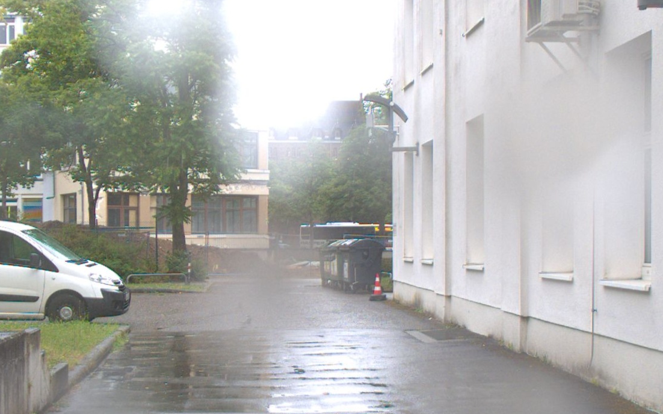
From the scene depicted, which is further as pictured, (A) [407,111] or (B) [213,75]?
(B) [213,75]

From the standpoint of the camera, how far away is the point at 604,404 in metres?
9.48

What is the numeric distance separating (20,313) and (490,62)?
885cm

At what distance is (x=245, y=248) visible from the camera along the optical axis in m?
65.8

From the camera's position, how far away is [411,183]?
22086 mm

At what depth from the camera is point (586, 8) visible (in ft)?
36.4

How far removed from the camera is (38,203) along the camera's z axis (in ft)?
213

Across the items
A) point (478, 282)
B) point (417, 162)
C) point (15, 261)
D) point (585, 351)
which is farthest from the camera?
point (417, 162)

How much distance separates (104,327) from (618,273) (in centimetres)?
837

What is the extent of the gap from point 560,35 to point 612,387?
357 cm

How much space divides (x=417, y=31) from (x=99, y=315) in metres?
8.88

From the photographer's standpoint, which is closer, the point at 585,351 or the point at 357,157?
the point at 585,351

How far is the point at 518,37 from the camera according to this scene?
43.5ft

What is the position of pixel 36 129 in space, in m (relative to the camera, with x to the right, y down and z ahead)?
(-10.20, -2.56, 33.01)

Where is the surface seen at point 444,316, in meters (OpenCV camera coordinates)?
(2.00, 1.87, 17.54)

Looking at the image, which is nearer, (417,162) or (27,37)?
(417,162)

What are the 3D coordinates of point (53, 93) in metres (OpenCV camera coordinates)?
(-11.93, -4.66, 41.03)

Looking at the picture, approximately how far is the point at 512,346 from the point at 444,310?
167 inches

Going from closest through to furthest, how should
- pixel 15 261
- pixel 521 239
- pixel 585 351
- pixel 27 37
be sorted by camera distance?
pixel 585 351
pixel 521 239
pixel 15 261
pixel 27 37

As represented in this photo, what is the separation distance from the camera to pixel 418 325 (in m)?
17.1

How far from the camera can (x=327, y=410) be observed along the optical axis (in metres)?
9.26

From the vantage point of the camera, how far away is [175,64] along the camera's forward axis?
31.5m

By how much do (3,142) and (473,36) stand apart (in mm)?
23690
